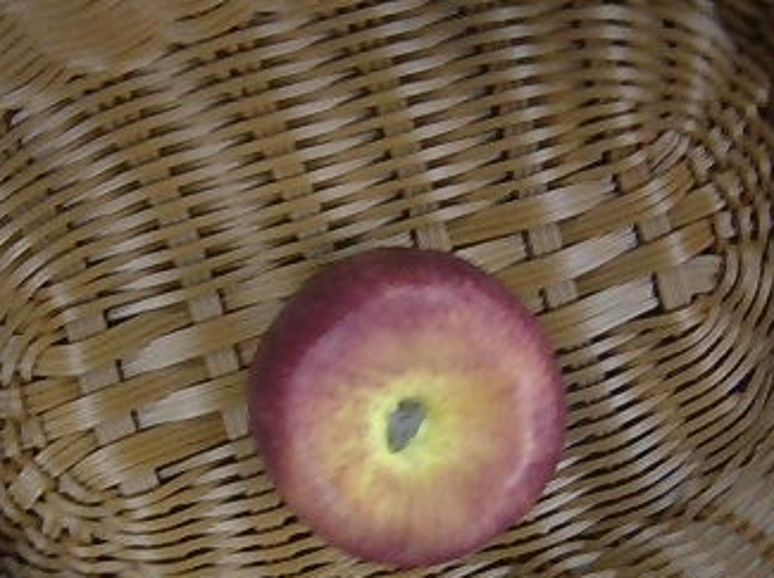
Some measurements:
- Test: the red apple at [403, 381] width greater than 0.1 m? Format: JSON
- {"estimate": false}
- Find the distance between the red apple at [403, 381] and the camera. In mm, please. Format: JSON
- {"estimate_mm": 244}
